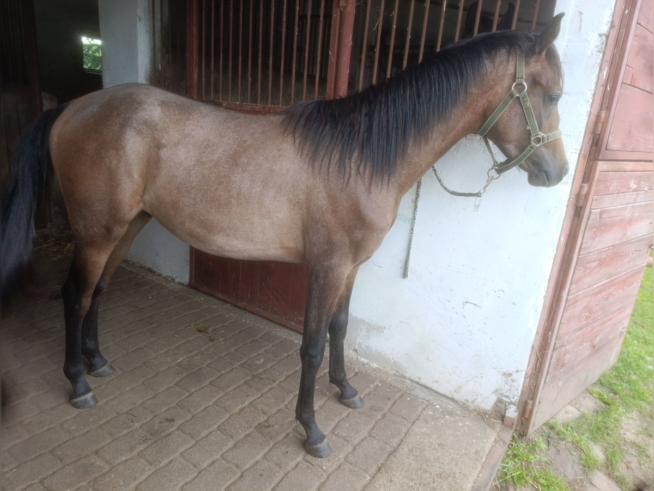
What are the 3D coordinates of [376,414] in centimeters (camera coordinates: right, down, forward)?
(33, 111, 267)

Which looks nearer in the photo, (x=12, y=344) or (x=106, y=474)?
(x=106, y=474)

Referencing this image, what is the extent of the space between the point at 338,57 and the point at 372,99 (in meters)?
0.85

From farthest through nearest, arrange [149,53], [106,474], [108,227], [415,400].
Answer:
1. [149,53]
2. [415,400]
3. [108,227]
4. [106,474]

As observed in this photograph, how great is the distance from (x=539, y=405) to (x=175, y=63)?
4.33 metres

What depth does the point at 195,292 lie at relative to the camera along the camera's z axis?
13.7ft

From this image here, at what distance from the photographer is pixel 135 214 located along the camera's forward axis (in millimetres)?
2457

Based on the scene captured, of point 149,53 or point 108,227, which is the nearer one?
point 108,227

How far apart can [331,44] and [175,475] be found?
9.21ft

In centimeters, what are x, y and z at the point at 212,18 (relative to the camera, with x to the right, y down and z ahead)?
(-96, -190, 341)

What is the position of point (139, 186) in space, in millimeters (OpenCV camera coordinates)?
(-1100, -343, 2377)

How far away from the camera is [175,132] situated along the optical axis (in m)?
2.29

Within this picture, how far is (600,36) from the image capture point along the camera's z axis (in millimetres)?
2078

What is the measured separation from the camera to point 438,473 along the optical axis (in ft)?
7.41

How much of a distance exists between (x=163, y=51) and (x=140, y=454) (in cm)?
344

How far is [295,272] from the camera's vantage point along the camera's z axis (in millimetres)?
3480

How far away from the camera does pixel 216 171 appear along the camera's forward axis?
2244 millimetres

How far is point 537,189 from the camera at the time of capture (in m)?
2.34

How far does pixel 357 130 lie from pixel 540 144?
92cm

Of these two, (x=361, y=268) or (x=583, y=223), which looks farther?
(x=361, y=268)

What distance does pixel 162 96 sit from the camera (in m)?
2.40

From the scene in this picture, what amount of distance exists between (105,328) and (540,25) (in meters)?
5.22

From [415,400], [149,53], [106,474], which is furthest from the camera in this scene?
[149,53]
